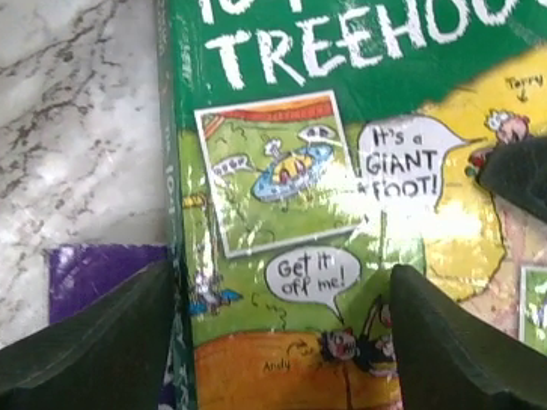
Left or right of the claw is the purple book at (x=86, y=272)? left
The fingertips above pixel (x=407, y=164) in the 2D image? no
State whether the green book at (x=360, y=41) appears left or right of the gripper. right
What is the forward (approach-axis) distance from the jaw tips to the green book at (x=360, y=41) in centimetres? 5.0
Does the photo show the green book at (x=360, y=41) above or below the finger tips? above
